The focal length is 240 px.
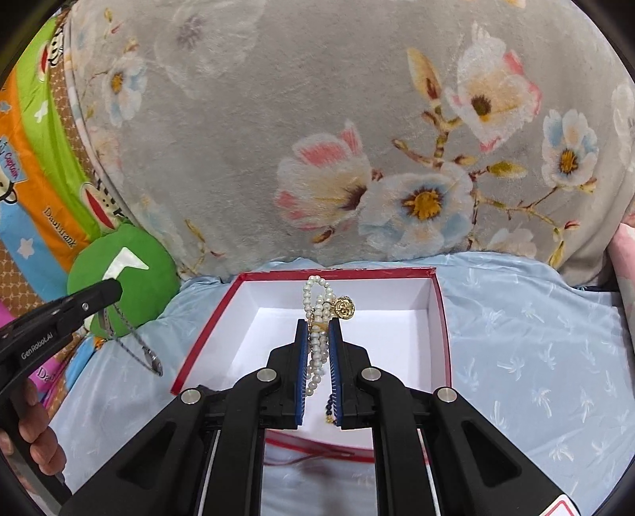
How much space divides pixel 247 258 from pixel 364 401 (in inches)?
20.19

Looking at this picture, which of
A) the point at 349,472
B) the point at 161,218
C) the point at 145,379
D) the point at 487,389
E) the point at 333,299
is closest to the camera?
the point at 333,299

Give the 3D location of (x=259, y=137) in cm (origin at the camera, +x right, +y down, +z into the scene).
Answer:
(-9.2, -20.0, 33.6)

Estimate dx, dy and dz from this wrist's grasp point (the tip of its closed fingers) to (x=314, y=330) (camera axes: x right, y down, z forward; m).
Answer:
(-0.004, -0.001, 0.003)

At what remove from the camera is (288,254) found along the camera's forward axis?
0.528 metres

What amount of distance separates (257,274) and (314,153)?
0.729 feet

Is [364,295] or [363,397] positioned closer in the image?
[363,397]

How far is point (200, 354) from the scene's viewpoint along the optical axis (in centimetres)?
31.5

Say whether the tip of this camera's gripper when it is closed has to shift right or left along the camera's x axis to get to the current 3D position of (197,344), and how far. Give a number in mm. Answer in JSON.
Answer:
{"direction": "left", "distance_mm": 178}

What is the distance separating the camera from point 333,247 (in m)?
0.488

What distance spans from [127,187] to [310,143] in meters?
0.479

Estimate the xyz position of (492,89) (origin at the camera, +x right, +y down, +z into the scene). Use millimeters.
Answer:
(247, -252, 214)

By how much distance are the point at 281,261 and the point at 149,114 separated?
431 mm

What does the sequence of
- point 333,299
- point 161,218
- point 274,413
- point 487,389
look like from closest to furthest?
point 274,413 < point 333,299 < point 487,389 < point 161,218

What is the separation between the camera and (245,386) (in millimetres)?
71

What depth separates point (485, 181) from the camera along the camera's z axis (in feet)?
1.051

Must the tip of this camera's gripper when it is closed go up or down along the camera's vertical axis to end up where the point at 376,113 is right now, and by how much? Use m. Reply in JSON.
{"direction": "up", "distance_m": 0.250}

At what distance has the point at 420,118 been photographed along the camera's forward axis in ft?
0.918

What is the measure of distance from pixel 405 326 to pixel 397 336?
23 millimetres

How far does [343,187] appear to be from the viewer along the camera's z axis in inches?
15.19

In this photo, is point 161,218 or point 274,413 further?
point 161,218

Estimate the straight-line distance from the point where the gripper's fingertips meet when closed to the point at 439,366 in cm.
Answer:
20.2

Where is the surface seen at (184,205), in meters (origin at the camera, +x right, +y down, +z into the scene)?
(-0.287, -0.130, 0.460)

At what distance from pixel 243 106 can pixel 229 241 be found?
0.963 feet

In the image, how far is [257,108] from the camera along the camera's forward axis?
0.301 metres

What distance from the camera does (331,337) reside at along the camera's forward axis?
10.5cm
